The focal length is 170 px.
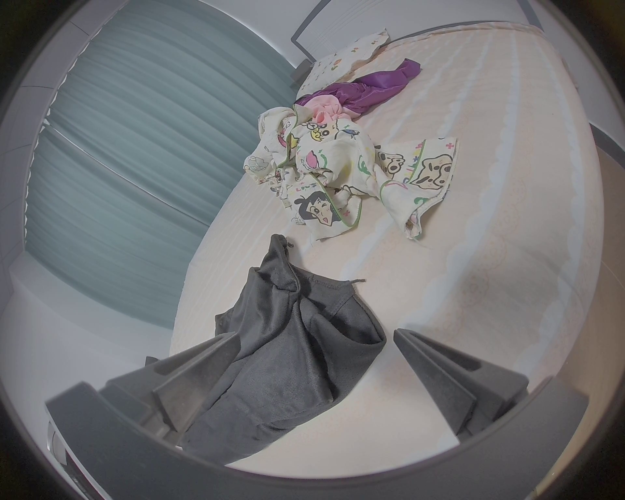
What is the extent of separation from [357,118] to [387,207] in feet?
0.944

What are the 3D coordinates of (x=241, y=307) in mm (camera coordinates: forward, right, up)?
(229, -104, -83)

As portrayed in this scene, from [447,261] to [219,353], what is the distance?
0.151 meters

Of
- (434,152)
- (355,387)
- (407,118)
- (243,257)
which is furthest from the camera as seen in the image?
(243,257)

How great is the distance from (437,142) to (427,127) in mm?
48

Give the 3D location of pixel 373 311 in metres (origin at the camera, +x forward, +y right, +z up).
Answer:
(0.124, 0.048, -0.047)

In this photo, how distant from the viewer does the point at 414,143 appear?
0.526 feet

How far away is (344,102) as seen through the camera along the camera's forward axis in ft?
0.843

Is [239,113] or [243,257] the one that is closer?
[243,257]

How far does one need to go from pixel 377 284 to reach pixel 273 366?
12.6cm

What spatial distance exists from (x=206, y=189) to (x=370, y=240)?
162.8 centimetres

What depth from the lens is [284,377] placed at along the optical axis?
129mm

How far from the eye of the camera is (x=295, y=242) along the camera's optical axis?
0.795 ft

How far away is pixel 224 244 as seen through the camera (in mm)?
546

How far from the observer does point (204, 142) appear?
1124 millimetres

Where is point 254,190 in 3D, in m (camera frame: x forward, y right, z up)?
(0.599, -0.219, 0.227)

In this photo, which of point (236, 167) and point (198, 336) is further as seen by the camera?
point (236, 167)

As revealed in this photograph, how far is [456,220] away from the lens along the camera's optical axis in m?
0.104

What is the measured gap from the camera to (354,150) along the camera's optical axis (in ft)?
0.513

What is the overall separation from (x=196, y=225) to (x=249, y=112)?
45.05 inches

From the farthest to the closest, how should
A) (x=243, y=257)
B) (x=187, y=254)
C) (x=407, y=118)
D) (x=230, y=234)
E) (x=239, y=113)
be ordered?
(x=187, y=254) → (x=239, y=113) → (x=230, y=234) → (x=243, y=257) → (x=407, y=118)

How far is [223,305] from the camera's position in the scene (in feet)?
1.083
